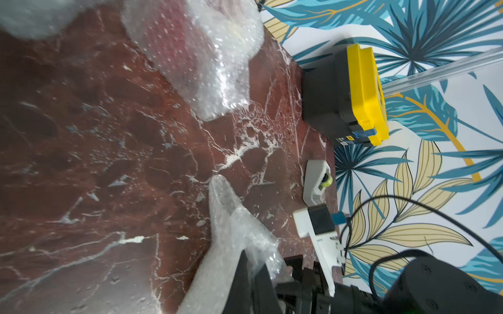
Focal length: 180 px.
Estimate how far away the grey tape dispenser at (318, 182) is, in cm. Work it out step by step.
Physical size ≈ 7.0 cm
Edge pixels: (303, 181), (330, 184)
Size in the image = √((330 − 303)² + (184 − 181)²) = 27 px
Depth = focal length × physical size / size in the image = 180 × 7.0 / 27 = 46.7 cm
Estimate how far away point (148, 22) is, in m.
0.16
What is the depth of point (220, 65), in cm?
15.9
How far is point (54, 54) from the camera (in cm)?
14.7
